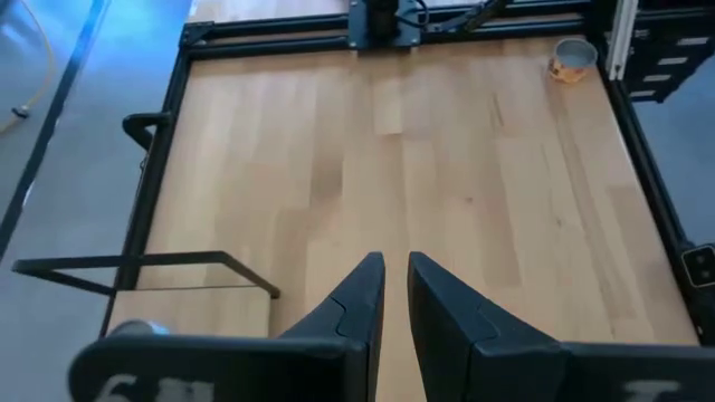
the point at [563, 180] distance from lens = 20 in
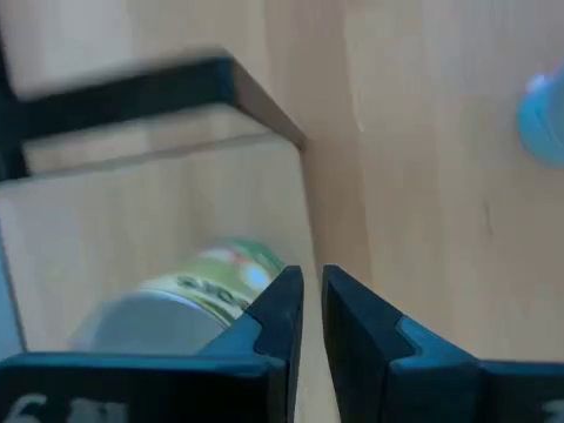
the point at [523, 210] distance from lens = 9 in
